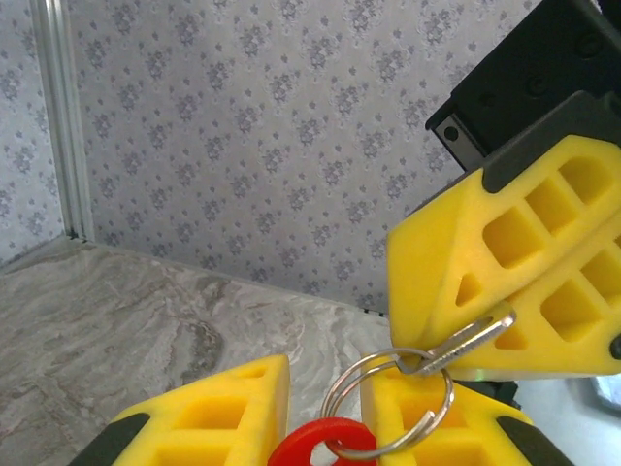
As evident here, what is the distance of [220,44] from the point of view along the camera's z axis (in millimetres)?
642

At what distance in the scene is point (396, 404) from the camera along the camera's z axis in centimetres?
6.8

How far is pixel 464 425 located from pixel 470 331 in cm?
1.9

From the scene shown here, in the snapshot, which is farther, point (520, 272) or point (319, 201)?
point (319, 201)

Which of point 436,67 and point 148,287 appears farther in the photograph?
point 148,287

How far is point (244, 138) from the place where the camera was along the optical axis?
2.310ft

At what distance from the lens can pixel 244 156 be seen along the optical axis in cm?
71.9

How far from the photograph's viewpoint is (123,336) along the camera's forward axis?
56.9 cm

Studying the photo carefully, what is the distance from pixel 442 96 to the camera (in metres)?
0.616

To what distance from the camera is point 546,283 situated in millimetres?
78

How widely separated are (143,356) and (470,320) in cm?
56.4

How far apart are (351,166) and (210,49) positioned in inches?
12.45

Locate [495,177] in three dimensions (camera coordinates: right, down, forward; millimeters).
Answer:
(38, -12, 80)

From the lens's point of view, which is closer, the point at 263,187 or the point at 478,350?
the point at 478,350

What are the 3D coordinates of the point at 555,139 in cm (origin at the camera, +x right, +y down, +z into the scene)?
(5.3, -2.1, 8.4)

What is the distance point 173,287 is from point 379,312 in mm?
414

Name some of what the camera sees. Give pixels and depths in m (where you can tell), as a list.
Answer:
- silvery split ring (388,402)
- silvery key (468,338): 0.073 m
- small red tag (320,444)

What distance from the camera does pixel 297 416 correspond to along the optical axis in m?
0.063
